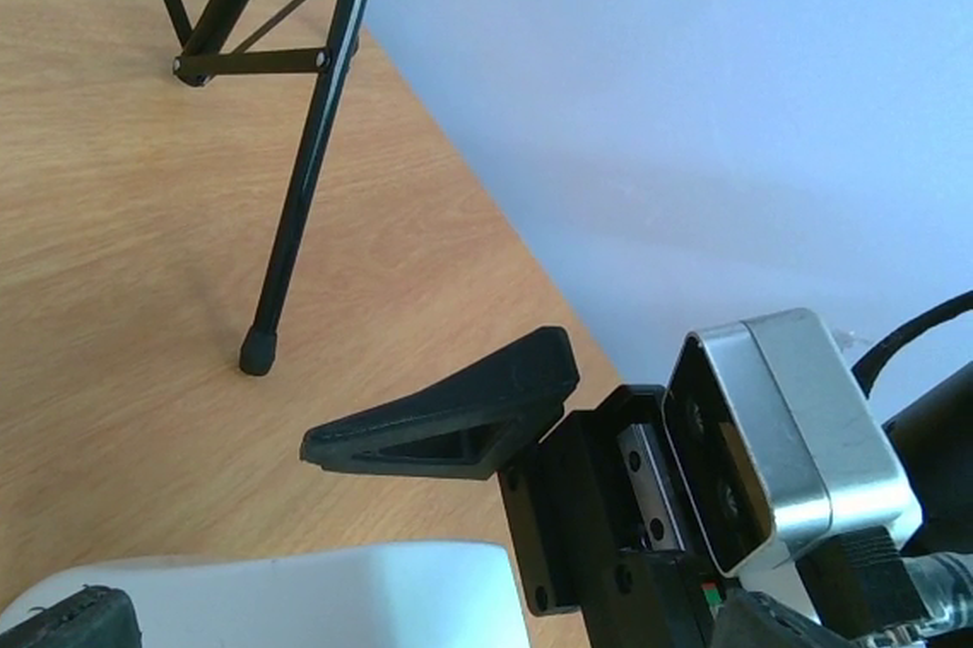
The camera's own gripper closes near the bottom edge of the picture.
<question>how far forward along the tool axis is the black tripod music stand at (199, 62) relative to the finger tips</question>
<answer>Roughly 37.1cm.</answer>
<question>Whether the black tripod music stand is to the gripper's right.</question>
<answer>No.</answer>
